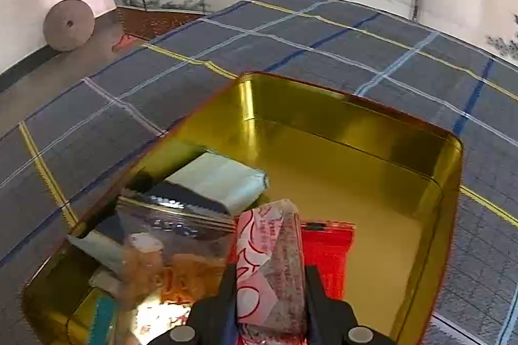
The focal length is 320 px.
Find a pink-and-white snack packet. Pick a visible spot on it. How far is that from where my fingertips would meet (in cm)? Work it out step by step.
Where the fingertips would meet: pixel (272, 276), depth ≈ 12.9 cm
Pink-and-white snack packet: pixel (268, 241), depth ≈ 10.8 cm
Ahead = object depth − fingertip depth = 10.8 − 12.9 = -2.1 cm
Right of the fingertips ≈ -0.1 cm
Down from the fingertips ≈ -1.9 cm
Straight-line distance = √(ahead² + right² + down²) = √((-2.1)² + (-0.1)² + (-1.9)²) = 2.8 cm
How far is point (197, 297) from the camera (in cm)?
12.0
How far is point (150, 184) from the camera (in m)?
0.19
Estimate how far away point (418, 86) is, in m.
0.31
